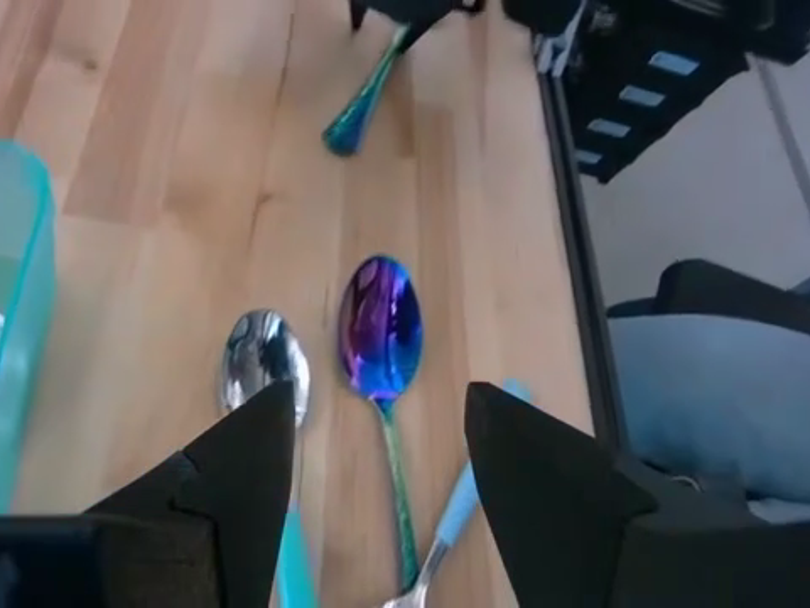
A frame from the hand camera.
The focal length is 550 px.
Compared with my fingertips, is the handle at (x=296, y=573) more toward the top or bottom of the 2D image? Bottom
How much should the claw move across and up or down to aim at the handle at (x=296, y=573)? 2.4cm left and 11.0cm down
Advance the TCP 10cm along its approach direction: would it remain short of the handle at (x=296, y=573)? No
